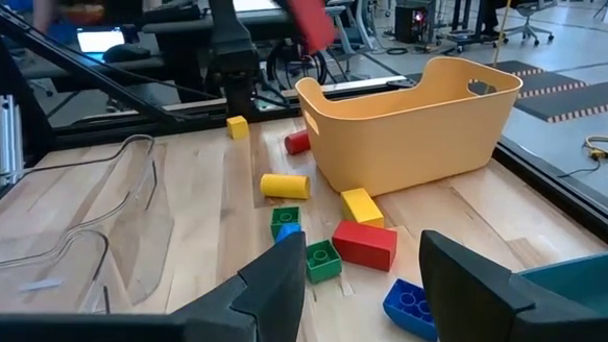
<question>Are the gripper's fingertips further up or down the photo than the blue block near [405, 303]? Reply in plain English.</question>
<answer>The gripper's fingertips are further up in the photo.</answer>
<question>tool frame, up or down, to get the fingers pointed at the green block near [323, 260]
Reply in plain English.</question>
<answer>In gripper coordinates, the vertical direction toward the green block near [323, 260] is down.</answer>
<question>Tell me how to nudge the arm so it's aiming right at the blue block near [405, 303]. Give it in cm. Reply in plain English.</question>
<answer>The in-plane displacement between the gripper axis and the blue block near [405, 303] amounts to 5.1 centimetres to the right and 13.0 centimetres down.</answer>
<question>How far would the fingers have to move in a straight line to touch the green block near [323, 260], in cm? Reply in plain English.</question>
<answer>The straight-line distance between the gripper tips and the green block near [323, 260] is 22.4 centimetres.</answer>
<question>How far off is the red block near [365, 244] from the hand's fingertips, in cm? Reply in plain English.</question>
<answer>The gap from the gripper tips to the red block near [365, 244] is around 22.1 centimetres.</answer>
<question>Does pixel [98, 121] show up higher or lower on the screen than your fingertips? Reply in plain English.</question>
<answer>In the image, pixel [98, 121] appears higher than the fingertips.</answer>
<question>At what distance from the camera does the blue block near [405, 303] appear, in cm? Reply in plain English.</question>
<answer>In this image, the depth of the blue block near [405, 303] is roughly 27.6 centimetres.</answer>
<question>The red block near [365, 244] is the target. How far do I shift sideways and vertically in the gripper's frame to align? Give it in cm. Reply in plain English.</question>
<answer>To center the red block near [365, 244] on the tool axis, the gripper moves 2.4 centimetres to the right and 10.9 centimetres down.</answer>
